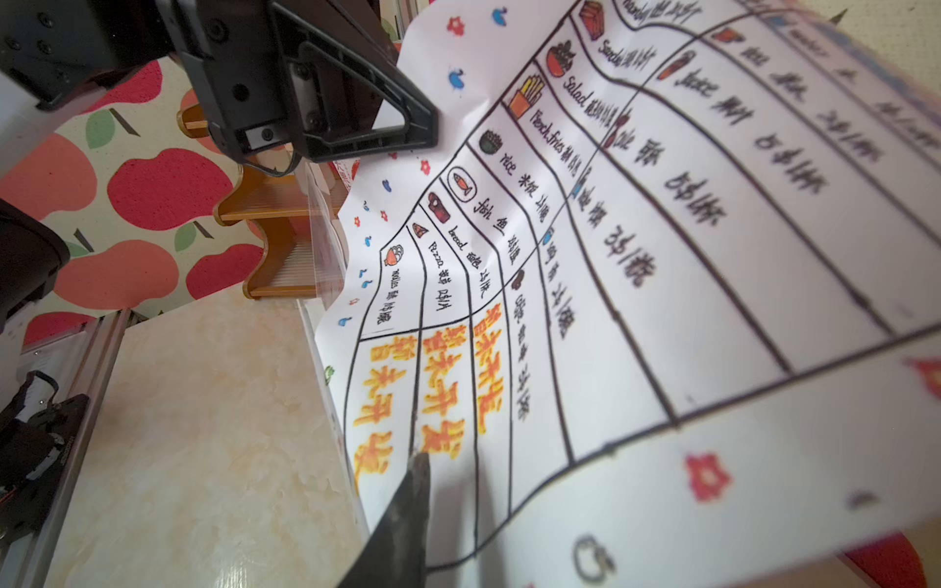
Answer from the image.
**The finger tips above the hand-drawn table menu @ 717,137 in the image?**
No.

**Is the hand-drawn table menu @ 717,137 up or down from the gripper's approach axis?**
The gripper should go up.

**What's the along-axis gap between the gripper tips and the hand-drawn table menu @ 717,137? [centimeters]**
The hand-drawn table menu @ 717,137 is 1.9 centimeters ahead.

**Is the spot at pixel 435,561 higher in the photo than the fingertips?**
No.

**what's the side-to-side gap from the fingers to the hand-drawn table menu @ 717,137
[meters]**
Looks like 0.055 meters right.

